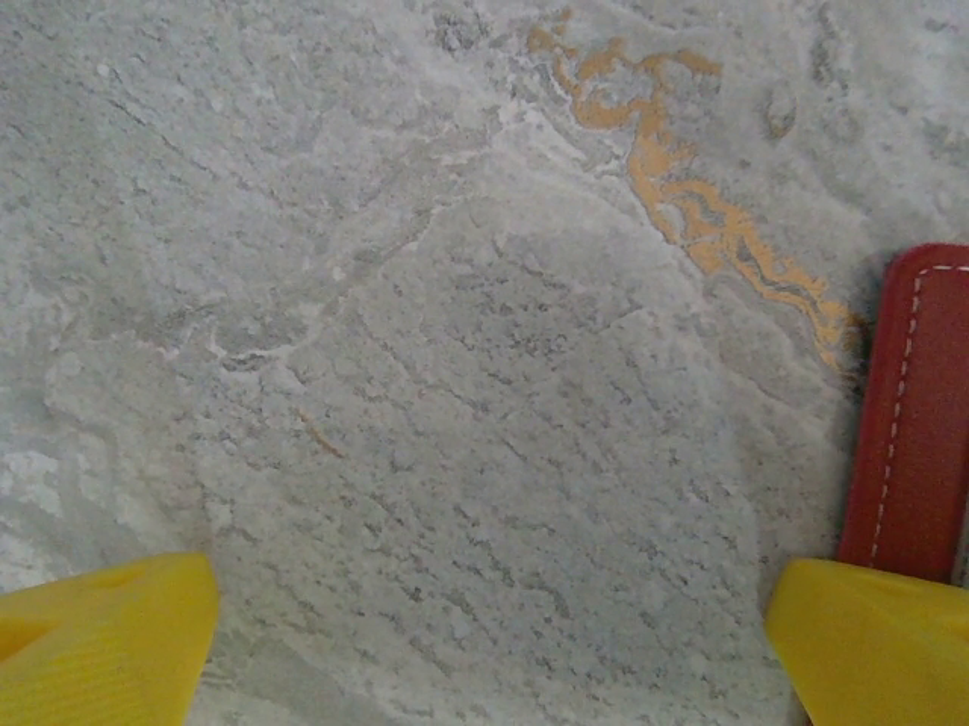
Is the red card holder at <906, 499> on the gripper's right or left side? right
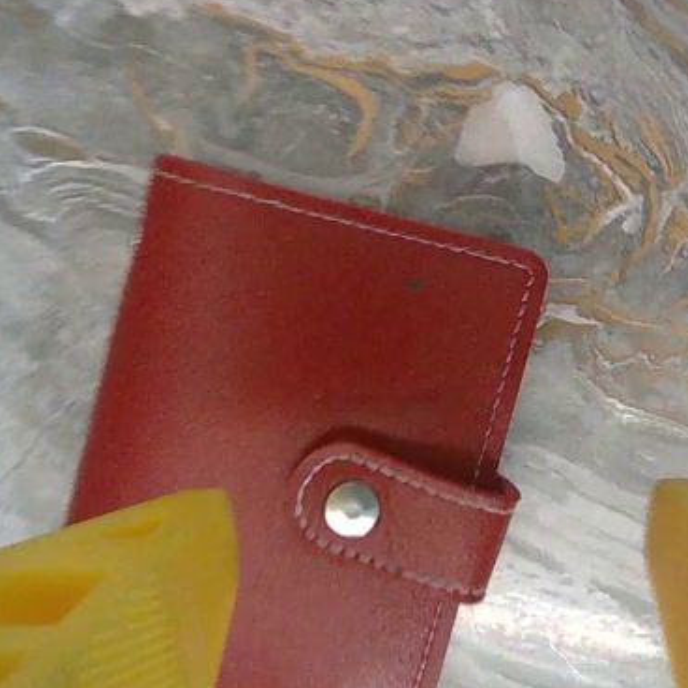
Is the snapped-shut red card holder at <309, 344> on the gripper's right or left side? left
